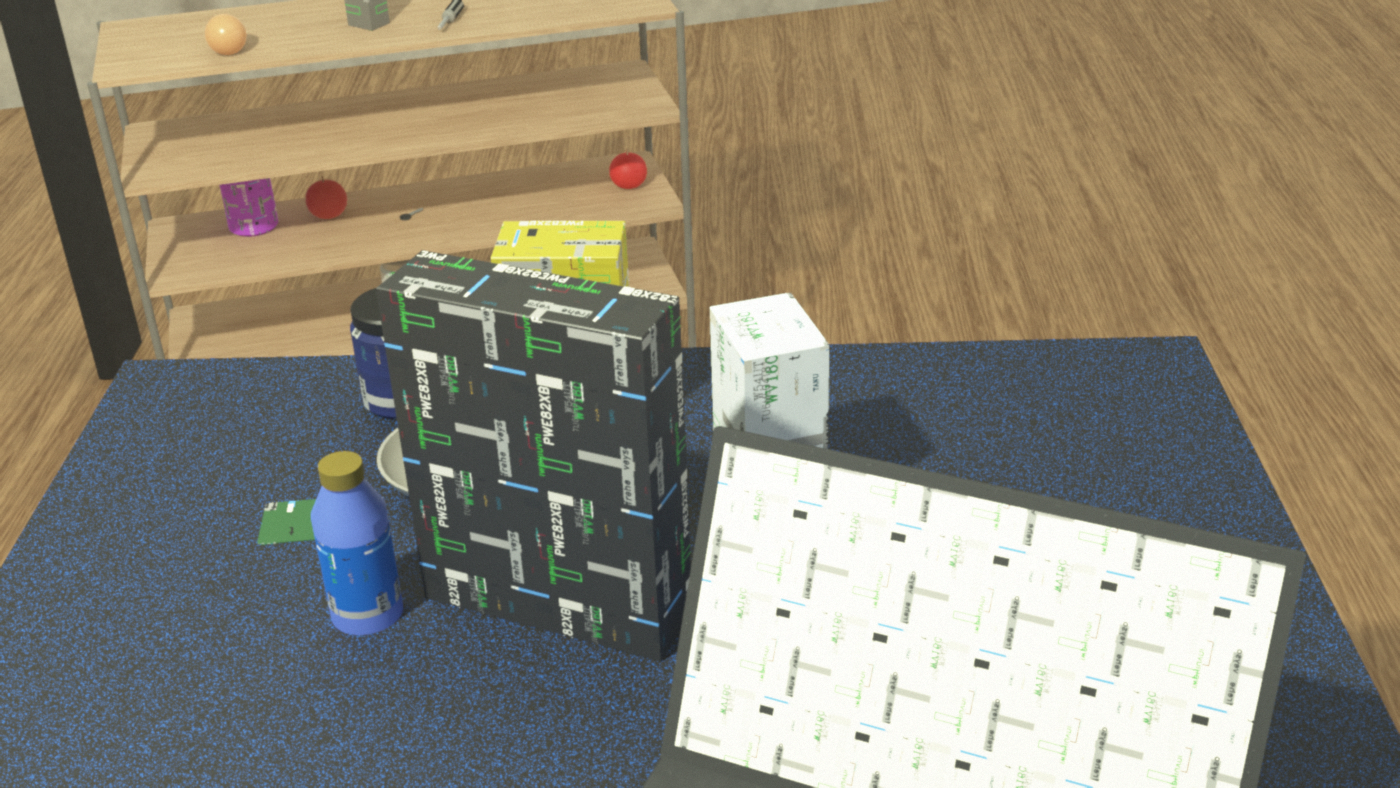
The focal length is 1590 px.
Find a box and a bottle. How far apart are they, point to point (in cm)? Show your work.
Box: pixel (543, 447), depth ≈ 104.7 cm
Bottle: pixel (355, 548), depth ≈ 110.1 cm
Difference in the image plane ≈ 15.4 cm
Depth difference = 110.1 − 104.7 = 5.4 cm
Distance = √(difference in the image plane² + depth difference²) = √(15.4² + 5.4²) = 16.3 cm
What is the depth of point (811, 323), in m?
1.182
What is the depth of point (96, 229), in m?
3.030
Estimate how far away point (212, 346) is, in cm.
255.8
